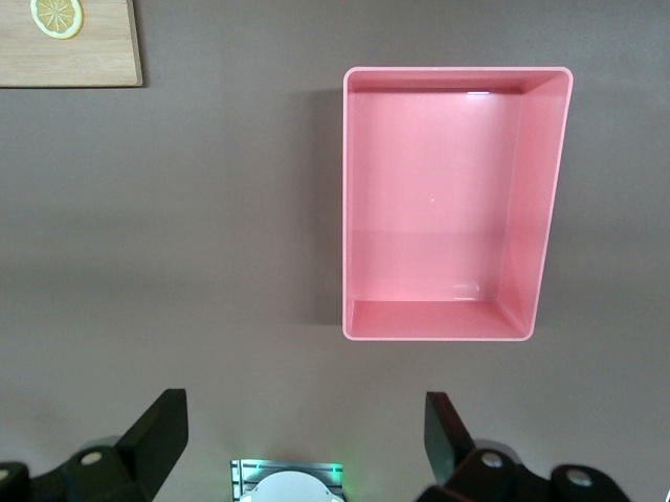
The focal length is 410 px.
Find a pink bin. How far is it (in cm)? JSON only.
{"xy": [452, 149], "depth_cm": 53.8}
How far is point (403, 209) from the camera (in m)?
0.564
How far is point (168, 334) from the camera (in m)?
0.631
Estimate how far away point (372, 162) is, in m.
0.546
